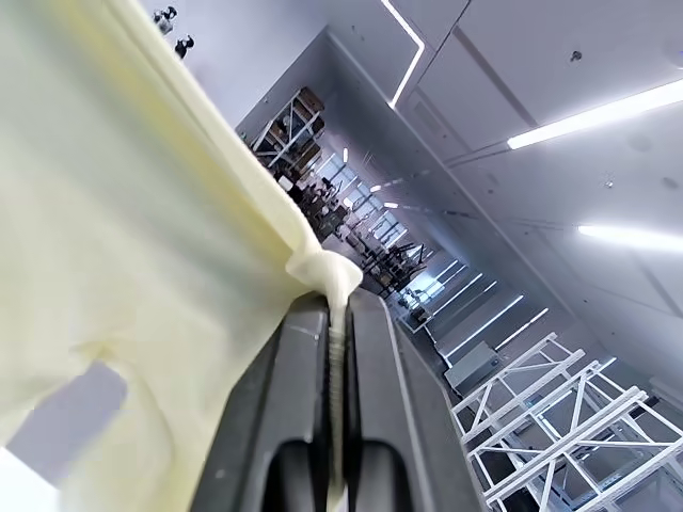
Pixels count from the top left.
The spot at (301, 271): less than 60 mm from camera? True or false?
False.

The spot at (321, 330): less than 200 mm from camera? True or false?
True.

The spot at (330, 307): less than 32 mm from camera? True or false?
False.

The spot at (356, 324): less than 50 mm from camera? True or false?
False.

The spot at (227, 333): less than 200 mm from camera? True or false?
True.

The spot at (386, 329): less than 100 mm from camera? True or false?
True.

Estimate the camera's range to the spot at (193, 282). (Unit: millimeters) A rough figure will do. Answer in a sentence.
It's roughly 103 mm from the lens.

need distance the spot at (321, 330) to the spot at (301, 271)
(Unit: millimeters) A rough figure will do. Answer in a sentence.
I get 18 mm.

